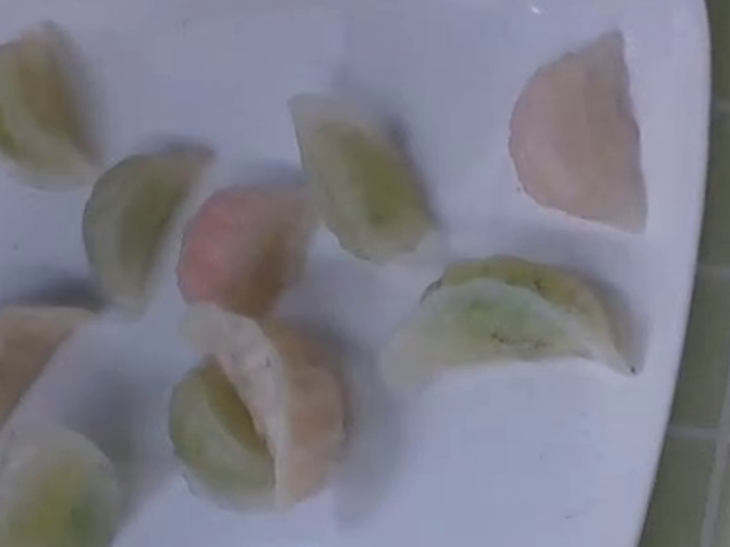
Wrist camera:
Camera-to-surface at <723, 444> range? Use cm. -> 38 centimeters
What's the range from the camera to the surface at <425, 423>? Use cm. -> 41 centimeters
More than 18 centimeters between the camera and the surface at <408, 231>? -> Yes
Using depth, how far is the surface at <16, 317> from the surface at <425, 423>? Use cm. -> 12 centimeters
What distance separates the surface at <36, 242> from the surface at <723, 444>? Use cm. -> 20 centimeters
